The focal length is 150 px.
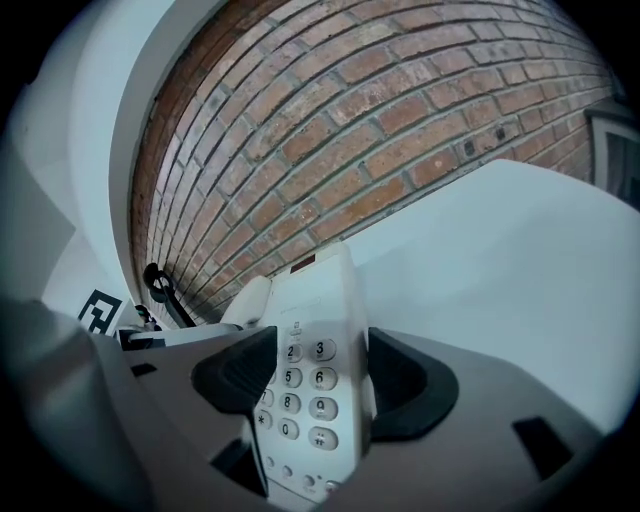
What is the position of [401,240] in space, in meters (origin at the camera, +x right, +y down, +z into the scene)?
(0.145, -0.027, 0.253)

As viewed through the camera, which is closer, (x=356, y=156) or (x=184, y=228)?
(x=356, y=156)

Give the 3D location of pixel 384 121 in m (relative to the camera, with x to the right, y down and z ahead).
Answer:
(0.116, -0.247, 0.212)

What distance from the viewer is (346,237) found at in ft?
1.17

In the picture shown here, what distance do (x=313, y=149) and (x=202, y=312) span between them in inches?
42.70

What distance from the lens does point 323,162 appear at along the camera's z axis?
27.5 centimetres

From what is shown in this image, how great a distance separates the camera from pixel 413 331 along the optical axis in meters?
0.17

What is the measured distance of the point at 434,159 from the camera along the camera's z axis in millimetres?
228

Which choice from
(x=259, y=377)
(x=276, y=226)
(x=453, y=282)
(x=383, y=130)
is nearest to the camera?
(x=259, y=377)

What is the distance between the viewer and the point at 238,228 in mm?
396

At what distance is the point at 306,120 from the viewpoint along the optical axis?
0.766 ft

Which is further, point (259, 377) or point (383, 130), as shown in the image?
point (383, 130)

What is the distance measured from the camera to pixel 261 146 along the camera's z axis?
0.27 metres

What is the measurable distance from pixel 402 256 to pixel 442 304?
0.10m

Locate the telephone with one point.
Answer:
(318, 321)

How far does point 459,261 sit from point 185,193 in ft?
2.23

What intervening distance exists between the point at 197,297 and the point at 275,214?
2.482 ft

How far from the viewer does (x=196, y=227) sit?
0.42 meters
